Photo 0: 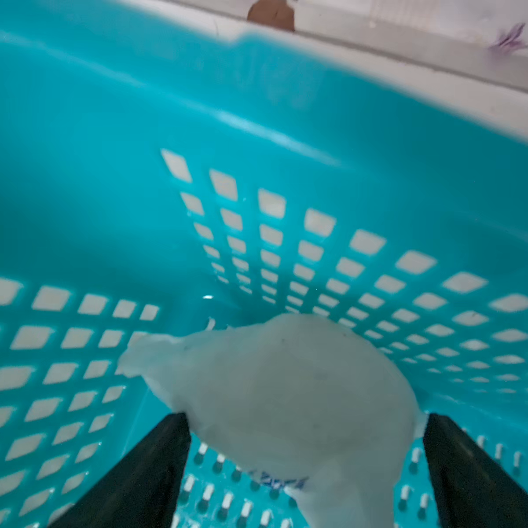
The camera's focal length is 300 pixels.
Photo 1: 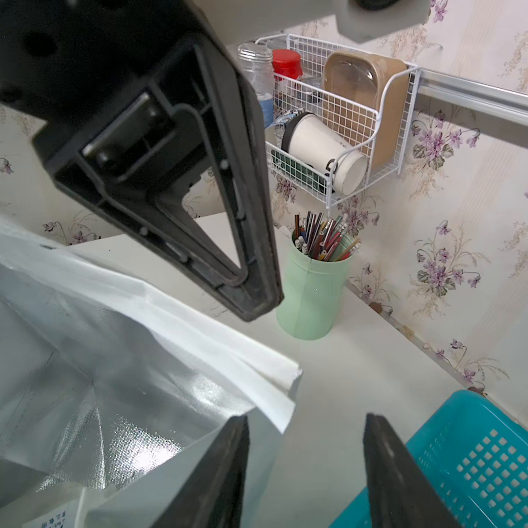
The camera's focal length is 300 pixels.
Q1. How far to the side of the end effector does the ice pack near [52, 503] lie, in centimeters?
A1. left 22.3

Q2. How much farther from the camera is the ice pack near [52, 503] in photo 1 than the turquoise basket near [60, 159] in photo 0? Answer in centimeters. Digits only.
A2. 20.2

